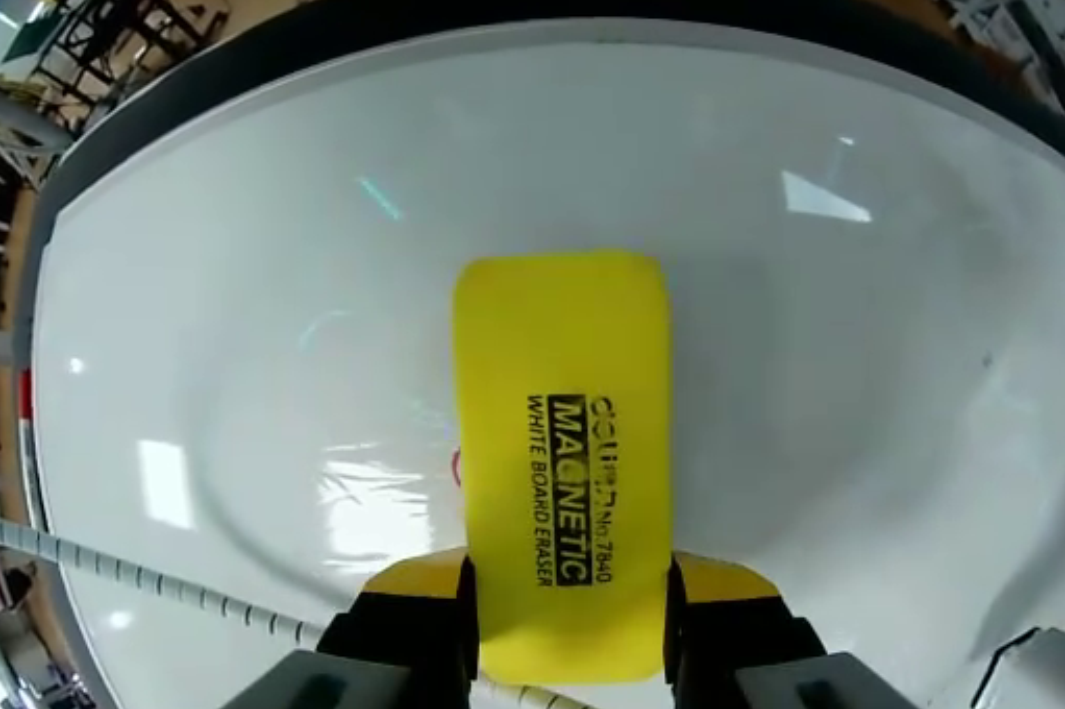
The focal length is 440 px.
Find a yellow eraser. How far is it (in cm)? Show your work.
Location: (563, 336)
Edge pixels: (463, 472), (667, 463)
Size in pixels = sqrt((667 - 463)^2 + (472 - 463)^2) = 204 px
Real size: about 4.3 cm
Depth = focal length * real size / size in pixels = 440 * 4.3 / 204 = 9.3 cm
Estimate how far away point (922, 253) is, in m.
0.123
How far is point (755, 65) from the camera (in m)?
0.126
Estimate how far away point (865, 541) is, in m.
0.120
